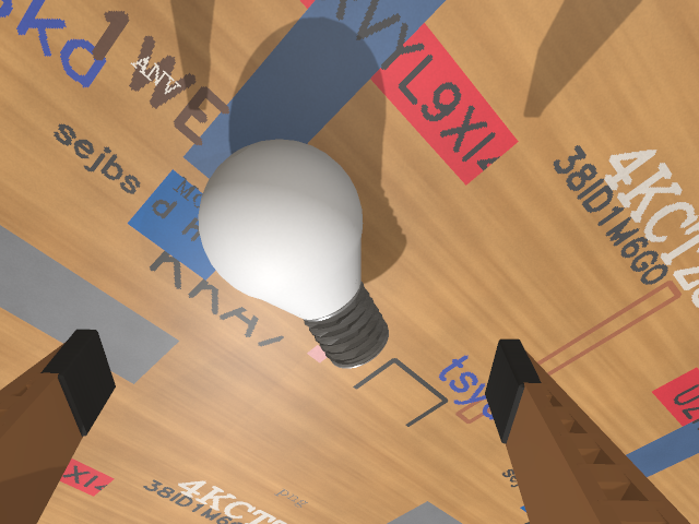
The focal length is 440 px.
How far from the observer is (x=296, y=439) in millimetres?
234

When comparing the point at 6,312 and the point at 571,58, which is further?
the point at 6,312

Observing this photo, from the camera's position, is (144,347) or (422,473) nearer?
(144,347)

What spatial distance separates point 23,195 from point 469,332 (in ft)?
0.611

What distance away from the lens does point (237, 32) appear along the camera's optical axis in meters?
0.138

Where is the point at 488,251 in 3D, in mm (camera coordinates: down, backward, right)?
(-4, -179, 56)

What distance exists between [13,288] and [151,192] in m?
0.078

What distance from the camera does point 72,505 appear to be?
0.856ft

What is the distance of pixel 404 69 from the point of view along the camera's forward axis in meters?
0.144

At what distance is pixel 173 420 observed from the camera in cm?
22.6

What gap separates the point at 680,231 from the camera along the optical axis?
0.575 feet

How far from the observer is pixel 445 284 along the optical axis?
18.6 centimetres

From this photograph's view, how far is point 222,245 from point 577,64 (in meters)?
0.126

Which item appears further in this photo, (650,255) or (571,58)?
(650,255)

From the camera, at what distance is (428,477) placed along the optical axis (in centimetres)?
25.2

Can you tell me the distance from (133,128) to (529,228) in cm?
14.9

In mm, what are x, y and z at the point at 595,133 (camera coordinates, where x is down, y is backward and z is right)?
(-45, -155, 86)
